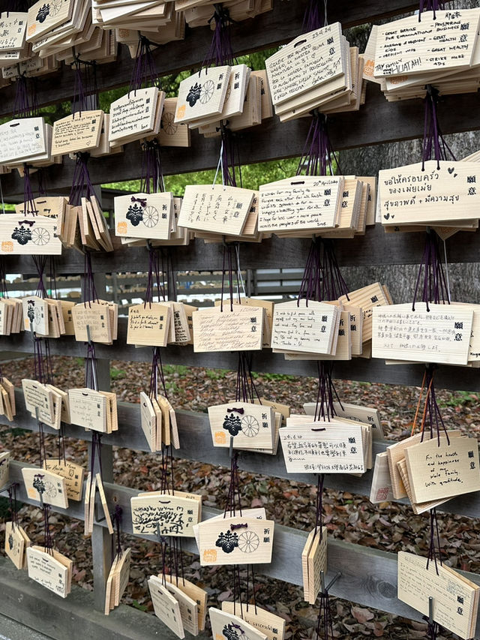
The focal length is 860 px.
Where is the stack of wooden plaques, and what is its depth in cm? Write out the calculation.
Location: (316, 205)
Edges: (259, 208), (373, 204)
Span in pixels = √((373 − 259)² + (208 − 204)²) = 114 px
Physical span ≈ 16.1 cm
Distance from the camera = focal length × physical span / span in pixels = 860 × 16.1 / 114 = 121.5 cm
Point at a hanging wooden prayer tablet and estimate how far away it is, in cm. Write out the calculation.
Location: (422, 333)
Edges: (373, 332), (470, 334)
Span in pixels = √((470 − 373)² + (334 − 332)²) = 97 px
Physical span ≈ 13.1 cm
Distance from the camera = focal length × physical span / span in pixels = 860 × 13.1 / 97 = 116.1 cm
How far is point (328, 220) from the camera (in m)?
1.20
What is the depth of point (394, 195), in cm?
116.8
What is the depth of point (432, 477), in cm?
120.3
